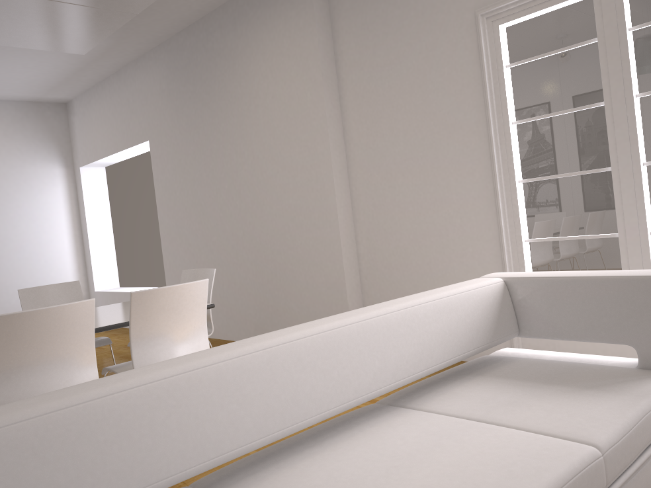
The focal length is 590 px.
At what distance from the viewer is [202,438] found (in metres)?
1.44

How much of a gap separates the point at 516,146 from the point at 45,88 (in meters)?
6.89

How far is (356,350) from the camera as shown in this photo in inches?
72.2

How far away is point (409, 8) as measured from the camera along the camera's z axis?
4495 mm

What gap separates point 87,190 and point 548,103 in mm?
7398

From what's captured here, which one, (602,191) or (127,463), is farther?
(602,191)

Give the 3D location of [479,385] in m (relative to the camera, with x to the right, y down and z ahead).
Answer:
(0.55, 0.51, 2.11)

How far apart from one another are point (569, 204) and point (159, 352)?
8.87 ft

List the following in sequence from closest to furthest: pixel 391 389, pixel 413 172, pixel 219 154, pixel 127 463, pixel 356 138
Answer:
pixel 127 463
pixel 391 389
pixel 413 172
pixel 356 138
pixel 219 154

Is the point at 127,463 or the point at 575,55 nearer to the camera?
the point at 127,463

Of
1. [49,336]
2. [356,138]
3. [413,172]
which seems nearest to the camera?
[49,336]

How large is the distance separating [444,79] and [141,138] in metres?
4.54

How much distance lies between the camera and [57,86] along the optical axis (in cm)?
819

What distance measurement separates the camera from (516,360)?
2.41 metres

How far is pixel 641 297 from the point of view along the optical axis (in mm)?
2114

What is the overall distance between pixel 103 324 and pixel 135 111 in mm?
4730

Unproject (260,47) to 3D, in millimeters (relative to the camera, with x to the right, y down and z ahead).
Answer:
(-622, -1879, 5565)

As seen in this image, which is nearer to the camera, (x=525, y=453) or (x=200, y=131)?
(x=525, y=453)

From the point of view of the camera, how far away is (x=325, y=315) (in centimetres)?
530

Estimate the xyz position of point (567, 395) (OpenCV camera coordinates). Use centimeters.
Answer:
(78, 49, 190)

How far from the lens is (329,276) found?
522cm

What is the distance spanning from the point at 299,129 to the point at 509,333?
3.35m

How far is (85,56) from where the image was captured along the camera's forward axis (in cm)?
706
